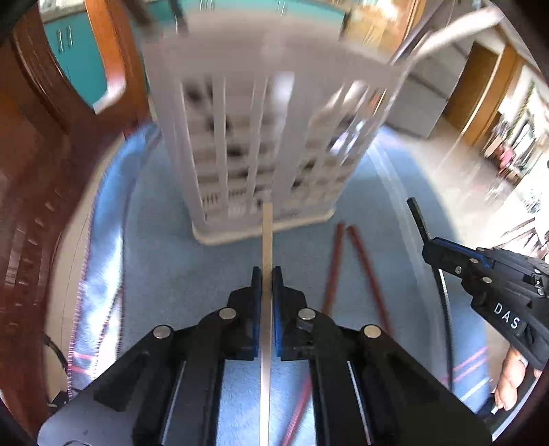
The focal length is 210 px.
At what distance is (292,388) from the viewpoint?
12.4cm

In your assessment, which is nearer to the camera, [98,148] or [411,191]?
[98,148]

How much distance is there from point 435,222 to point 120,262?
36.8 centimetres

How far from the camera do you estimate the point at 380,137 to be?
0.315 meters

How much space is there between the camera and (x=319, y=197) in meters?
0.166

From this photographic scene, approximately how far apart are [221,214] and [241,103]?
83mm

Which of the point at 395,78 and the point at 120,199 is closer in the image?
the point at 395,78

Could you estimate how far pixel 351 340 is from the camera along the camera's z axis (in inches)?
2.51

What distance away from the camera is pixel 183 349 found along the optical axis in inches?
2.38

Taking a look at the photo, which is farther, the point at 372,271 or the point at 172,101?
the point at 372,271

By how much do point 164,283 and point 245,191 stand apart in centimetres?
10.6

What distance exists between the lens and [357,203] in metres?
0.229

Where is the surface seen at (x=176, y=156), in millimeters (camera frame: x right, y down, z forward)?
(-43, -31, 92)

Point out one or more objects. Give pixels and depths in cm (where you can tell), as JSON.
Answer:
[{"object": "blue tablecloth", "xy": [165, 261], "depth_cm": 17.0}, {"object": "carved wooden chair", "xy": [31, 192]}, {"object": "white lattice utensil basket", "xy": [261, 137], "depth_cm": 9.8}, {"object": "pale wooden chopstick", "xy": [267, 237]}]

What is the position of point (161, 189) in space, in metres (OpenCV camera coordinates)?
(-0.111, -0.034, 0.205)

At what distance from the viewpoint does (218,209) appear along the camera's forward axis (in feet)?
0.452

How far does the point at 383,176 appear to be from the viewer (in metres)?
0.253

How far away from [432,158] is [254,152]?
6.425ft
